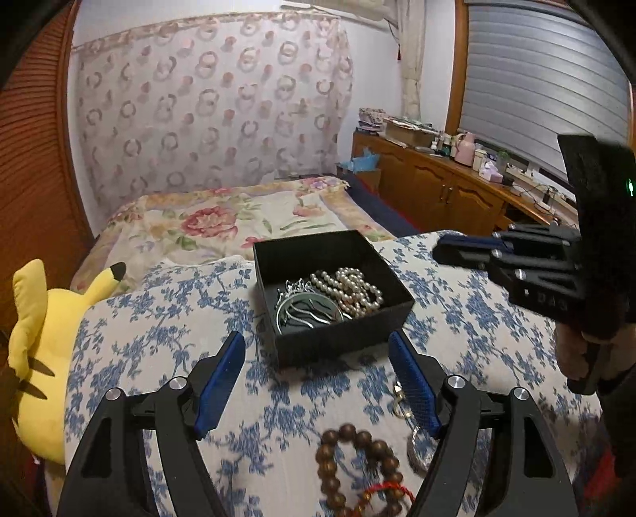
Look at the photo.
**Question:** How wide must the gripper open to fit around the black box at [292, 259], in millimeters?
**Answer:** 141

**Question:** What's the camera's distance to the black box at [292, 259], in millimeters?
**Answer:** 285

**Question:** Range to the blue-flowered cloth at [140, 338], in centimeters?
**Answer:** 21.1

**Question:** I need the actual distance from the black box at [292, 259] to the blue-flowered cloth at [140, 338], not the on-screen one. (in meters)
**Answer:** 0.203

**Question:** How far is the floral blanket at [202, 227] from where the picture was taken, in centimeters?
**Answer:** 93.7

